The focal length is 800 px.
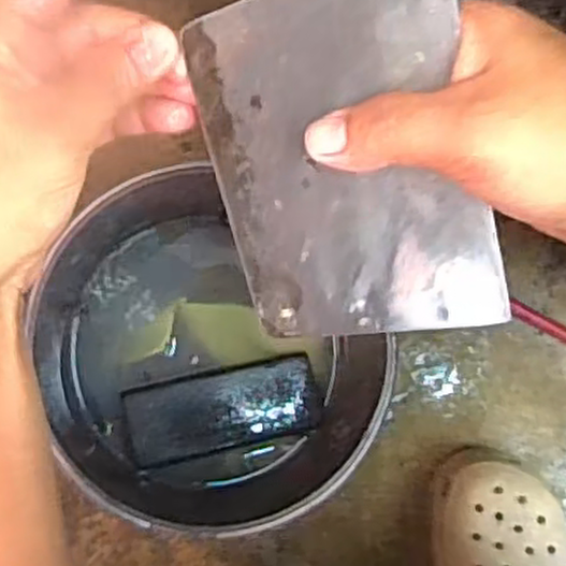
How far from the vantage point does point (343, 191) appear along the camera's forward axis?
31.5 centimetres

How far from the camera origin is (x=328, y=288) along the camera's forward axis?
1.083 ft

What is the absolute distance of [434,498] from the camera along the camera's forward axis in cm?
72.4

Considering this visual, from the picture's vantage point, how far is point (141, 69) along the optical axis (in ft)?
0.979

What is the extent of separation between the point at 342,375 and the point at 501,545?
0.224 m

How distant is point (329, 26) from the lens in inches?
11.59

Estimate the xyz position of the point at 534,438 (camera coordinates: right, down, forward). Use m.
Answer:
(0.227, 0.143, 0.743)

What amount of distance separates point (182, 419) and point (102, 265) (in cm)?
12.8

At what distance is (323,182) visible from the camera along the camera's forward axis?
0.316 m

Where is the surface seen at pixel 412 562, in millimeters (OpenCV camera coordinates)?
(117, 252, 716)

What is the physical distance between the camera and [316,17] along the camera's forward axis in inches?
11.58

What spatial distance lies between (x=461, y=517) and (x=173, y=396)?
10.98 inches

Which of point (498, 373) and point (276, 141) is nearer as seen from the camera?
point (276, 141)

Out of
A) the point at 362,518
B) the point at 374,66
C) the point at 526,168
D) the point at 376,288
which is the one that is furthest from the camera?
the point at 362,518

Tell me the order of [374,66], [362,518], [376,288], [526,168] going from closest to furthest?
[526,168], [374,66], [376,288], [362,518]

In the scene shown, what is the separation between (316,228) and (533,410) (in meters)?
0.492

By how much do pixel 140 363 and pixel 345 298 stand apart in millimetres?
289

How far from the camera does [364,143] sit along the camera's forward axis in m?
0.290

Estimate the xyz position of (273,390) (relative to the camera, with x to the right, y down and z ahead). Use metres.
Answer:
(-0.007, 0.081, 0.596)

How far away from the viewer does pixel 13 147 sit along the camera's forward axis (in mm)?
280

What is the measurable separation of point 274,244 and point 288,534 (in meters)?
0.449

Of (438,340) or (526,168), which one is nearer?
(526,168)

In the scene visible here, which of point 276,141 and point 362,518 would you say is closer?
point 276,141
